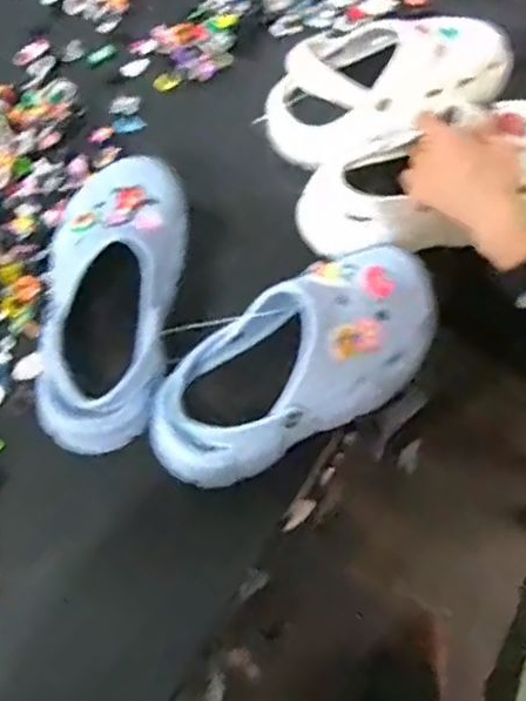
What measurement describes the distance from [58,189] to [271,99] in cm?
24.0

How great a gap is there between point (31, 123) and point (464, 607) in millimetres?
1183

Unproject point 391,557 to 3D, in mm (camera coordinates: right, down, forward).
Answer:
(252, 398, 1468)

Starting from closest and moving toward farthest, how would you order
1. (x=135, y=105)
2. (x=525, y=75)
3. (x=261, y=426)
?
1. (x=261, y=426)
2. (x=135, y=105)
3. (x=525, y=75)

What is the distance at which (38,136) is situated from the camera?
2.342ft

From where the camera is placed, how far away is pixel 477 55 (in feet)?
2.24

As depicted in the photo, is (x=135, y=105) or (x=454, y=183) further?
(x=135, y=105)

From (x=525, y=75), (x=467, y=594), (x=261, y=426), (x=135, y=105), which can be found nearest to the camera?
(x=261, y=426)

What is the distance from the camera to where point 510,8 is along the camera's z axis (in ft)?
2.59

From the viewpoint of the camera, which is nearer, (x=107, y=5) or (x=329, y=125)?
(x=329, y=125)

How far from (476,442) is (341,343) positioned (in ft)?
3.20

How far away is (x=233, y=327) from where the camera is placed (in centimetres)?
55.2

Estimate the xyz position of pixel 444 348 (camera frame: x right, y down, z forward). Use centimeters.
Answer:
(36.4, -1.2, 142.7)

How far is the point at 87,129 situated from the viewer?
28.66 inches

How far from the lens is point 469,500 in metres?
1.43

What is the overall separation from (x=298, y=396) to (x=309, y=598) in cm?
104.8

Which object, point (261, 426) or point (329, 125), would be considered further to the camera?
point (329, 125)

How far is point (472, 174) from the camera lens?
56.2 centimetres

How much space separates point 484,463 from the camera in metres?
1.43

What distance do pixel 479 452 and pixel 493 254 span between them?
0.95 metres

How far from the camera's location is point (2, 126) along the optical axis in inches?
27.79

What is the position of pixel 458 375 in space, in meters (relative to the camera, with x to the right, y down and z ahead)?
(0.391, 0.042, 1.433)

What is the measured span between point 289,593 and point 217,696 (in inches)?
11.18
